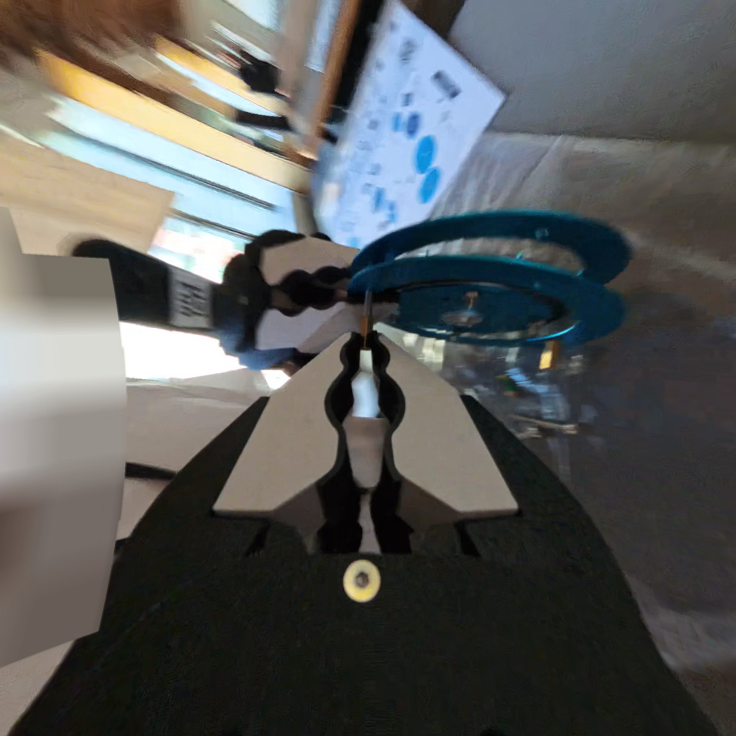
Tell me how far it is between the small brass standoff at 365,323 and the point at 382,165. about 0.367 m
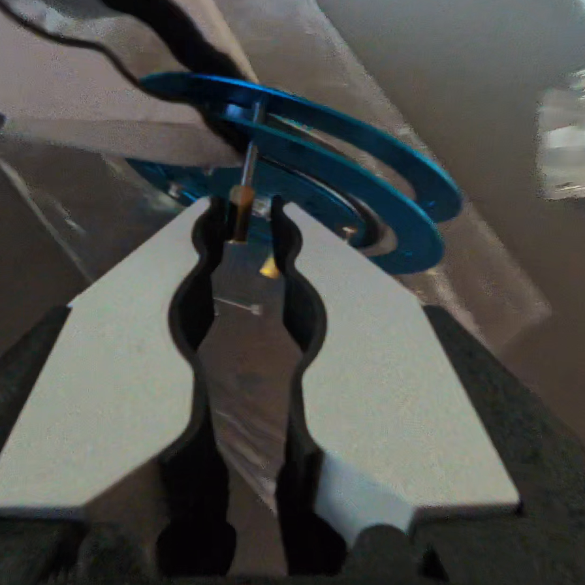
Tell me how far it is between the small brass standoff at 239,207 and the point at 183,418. about 0.072 m
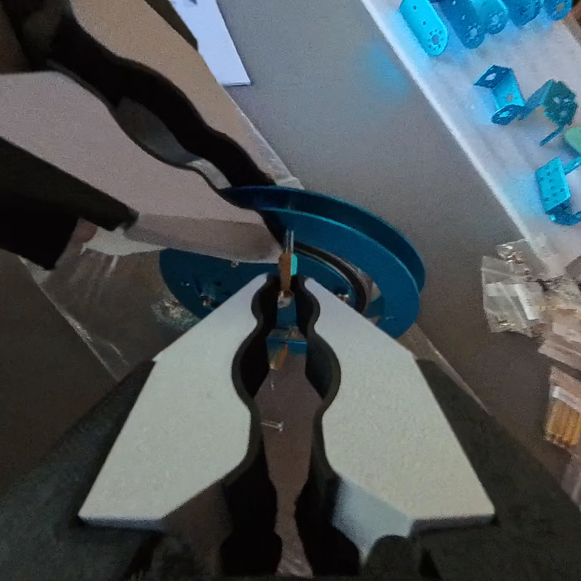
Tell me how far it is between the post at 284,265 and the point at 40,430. about 0.149 m
